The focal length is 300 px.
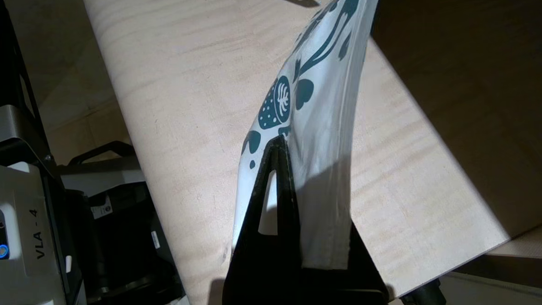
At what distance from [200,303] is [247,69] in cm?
17.3

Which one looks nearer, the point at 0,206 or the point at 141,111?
the point at 141,111

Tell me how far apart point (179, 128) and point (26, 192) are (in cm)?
26.2

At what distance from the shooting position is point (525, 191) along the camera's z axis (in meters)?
0.202

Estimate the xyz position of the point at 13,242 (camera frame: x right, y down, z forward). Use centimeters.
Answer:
(-27.3, 9.6, 30.7)

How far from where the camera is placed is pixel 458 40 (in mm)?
236

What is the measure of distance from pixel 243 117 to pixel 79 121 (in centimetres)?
108.7

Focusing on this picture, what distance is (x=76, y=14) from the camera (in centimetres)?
121.6

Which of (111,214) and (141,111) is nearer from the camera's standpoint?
(141,111)

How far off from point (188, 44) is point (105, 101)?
99.8cm

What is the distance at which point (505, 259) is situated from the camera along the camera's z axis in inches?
6.90

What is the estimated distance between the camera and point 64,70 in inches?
44.92

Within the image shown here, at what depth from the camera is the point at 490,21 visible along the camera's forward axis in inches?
9.42

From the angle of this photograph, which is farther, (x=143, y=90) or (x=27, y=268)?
(x=27, y=268)

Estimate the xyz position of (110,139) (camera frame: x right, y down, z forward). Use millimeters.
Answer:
(-565, -46, 1028)

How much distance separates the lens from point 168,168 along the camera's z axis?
0.218 m

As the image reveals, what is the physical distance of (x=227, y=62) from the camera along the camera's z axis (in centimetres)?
23.9

